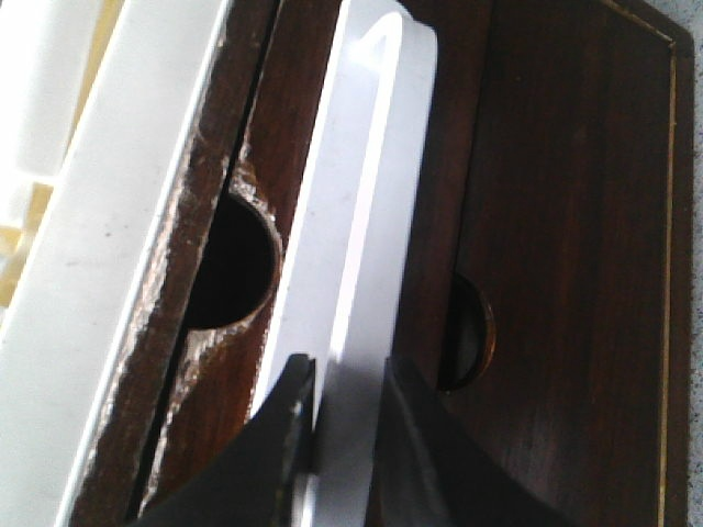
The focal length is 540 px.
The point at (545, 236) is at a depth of 20.3 centimetres.
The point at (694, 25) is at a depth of 26.0 centimetres.
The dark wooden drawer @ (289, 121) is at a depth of 16.8 centimetres.
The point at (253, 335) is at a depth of 15.4 centimetres.
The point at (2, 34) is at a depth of 15.4 centimetres.
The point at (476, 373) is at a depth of 18.4 centimetres.
